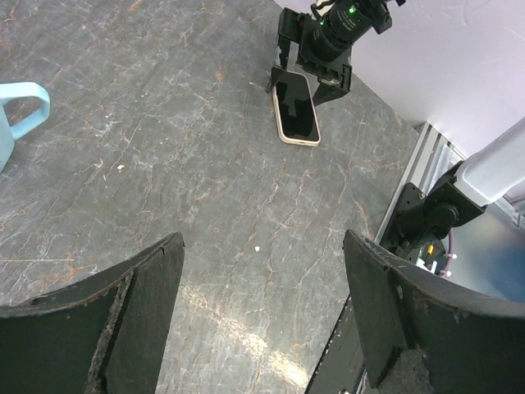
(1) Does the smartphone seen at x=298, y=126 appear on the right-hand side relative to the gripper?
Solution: yes
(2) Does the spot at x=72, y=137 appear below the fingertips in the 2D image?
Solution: no
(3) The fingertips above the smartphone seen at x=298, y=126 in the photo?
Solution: no
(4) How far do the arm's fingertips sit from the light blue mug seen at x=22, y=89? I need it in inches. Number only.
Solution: 11
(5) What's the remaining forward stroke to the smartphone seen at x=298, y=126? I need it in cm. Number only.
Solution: 36
